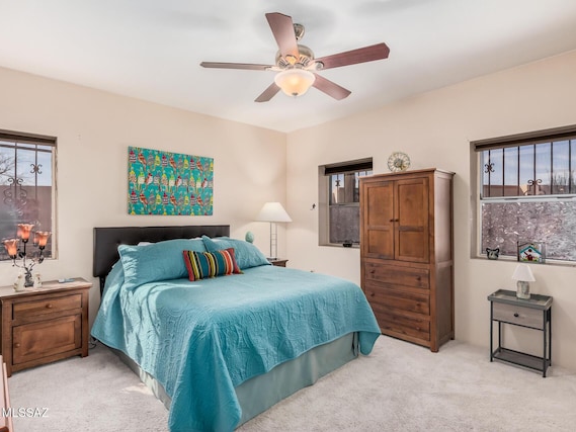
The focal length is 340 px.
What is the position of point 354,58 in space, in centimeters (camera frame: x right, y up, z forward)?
(43, 101, 218)

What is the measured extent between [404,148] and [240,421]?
10.7 ft

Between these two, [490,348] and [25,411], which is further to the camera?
[490,348]

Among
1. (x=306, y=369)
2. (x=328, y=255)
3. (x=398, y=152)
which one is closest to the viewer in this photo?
(x=306, y=369)

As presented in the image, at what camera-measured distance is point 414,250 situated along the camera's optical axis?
345 centimetres

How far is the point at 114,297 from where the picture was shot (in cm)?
294

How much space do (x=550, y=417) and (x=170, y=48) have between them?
3764 millimetres

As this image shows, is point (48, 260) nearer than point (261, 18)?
No

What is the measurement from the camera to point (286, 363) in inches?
96.4

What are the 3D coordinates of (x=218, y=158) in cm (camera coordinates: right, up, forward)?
(-94, 78, 457)

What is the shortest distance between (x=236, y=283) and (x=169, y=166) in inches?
75.4

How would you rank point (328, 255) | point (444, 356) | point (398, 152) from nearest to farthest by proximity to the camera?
point (444, 356)
point (398, 152)
point (328, 255)

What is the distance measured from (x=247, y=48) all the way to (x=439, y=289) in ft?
9.33

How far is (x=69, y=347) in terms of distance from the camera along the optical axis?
120 inches

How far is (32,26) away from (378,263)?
3635mm

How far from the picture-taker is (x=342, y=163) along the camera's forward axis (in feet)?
15.4

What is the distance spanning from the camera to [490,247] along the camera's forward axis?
3.52 metres

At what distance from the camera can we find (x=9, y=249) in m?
2.91

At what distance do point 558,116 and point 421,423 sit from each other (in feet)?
9.03

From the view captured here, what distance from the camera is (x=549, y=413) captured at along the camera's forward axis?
225 cm

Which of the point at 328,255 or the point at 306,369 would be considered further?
the point at 328,255

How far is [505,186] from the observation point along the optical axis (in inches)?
134

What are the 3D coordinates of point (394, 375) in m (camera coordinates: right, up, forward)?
(0.87, -1.30, 2.78)
